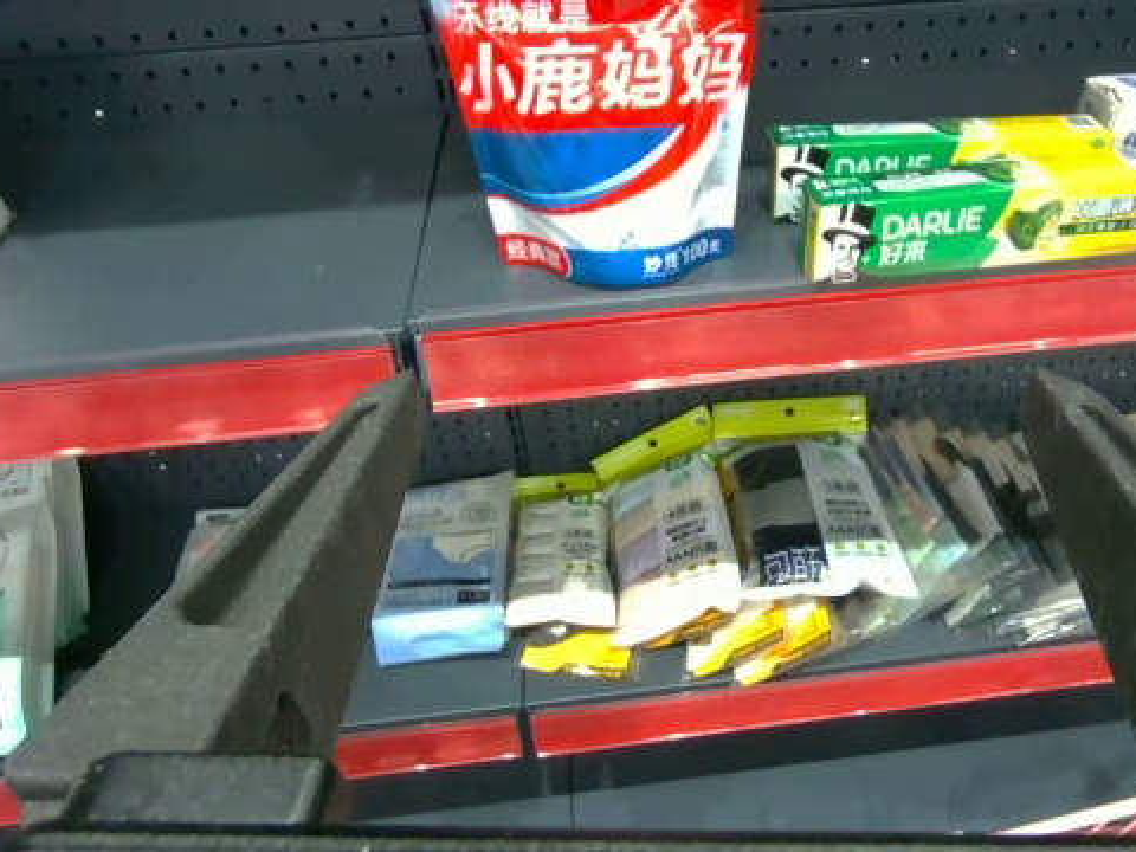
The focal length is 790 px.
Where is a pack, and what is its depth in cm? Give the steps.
Pixel: (599, 84)
Edge pixels: (472, 143), (739, 143)
Size in pixels = 739 - 472 = 267 px
Actual size ≈ 12.9 cm
Depth = focal length × actual size / size in pixels = 790 × 12.9 / 267 = 38.2 cm
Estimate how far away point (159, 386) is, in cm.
38.0
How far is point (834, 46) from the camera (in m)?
0.610
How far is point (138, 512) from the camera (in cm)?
81.6
